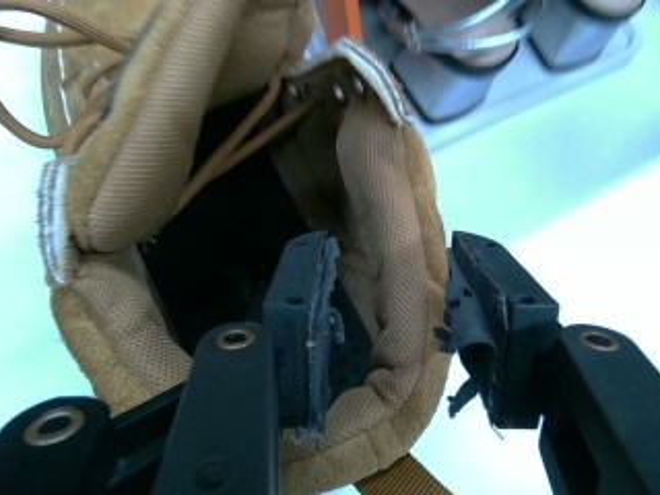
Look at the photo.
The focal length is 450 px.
please estimate depth for the surface at (541, 205)
Measure in cm. No need to be exact. Don't use digits.
Twenty-nine centimetres.
How far does the surface at (143, 69) lie from the point of view of this shot? Measure in cm. No need to be exact. Don't use digits.
Ten centimetres.
Estimate the distance from the camera to the surface at (508, 467). Measure in cm. No need to be exact. Don't use digits.
Twenty-four centimetres.
Checking: how far is the surface at (553, 21) from my camera right now? Measure in cm. No need to be exact. Don't use digits.
Twenty-nine centimetres.
Compute the depth of the surface at (481, 258) in camera coordinates. Measure in cm. No need to be exact. Don't use digits.
Nine centimetres.
